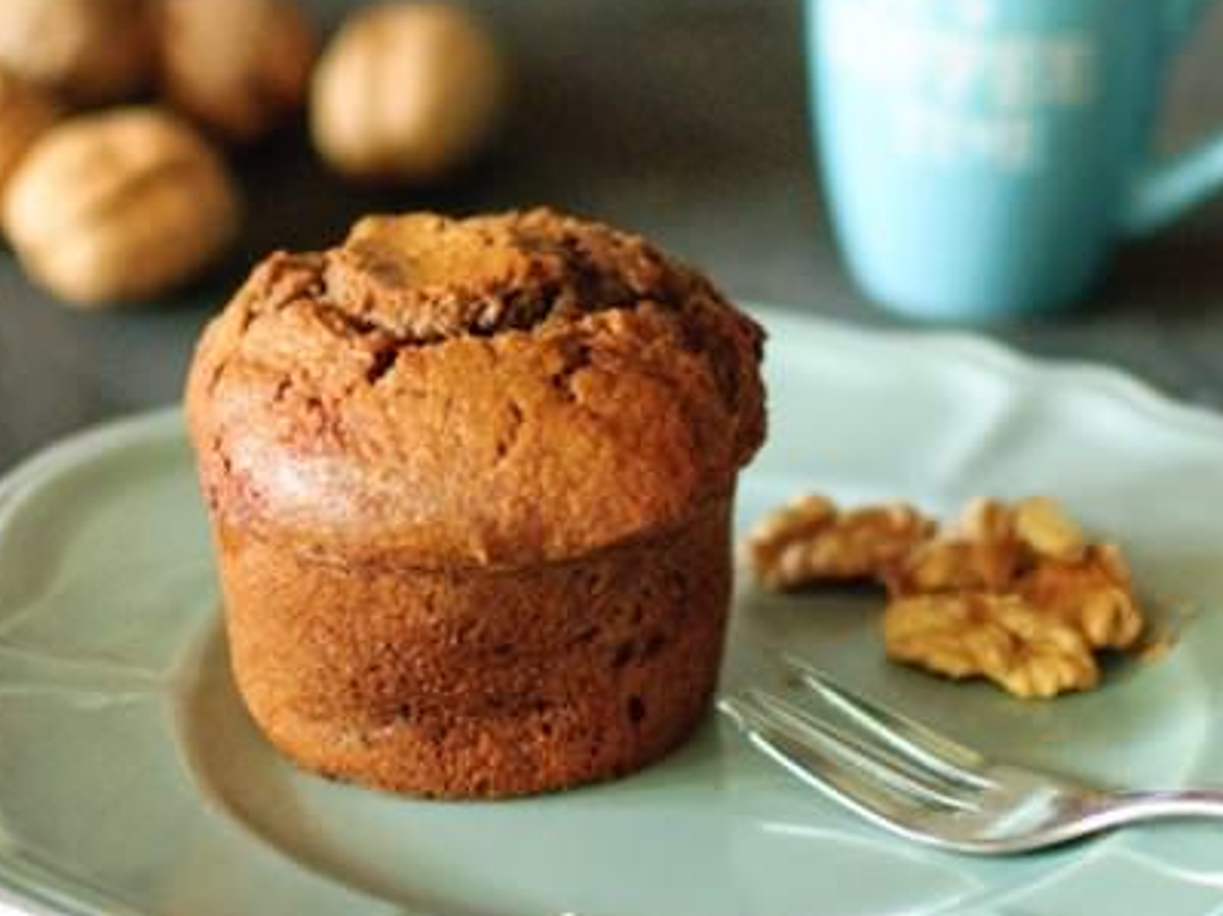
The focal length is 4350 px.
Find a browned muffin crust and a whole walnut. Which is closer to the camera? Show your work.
Browned muffin crust: pixel (470, 393), depth: about 58.5 cm
Whole walnut: pixel (121, 206), depth: about 77.9 cm
Compare the depths: 58.5 < 77.9
Closer: browned muffin crust
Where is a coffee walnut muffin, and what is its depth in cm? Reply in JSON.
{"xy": [476, 497], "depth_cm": 58.2}
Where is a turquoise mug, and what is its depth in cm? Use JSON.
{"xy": [1016, 56], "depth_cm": 75.8}
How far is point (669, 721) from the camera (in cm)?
61.1
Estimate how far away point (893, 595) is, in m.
0.648
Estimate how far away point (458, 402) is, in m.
0.584
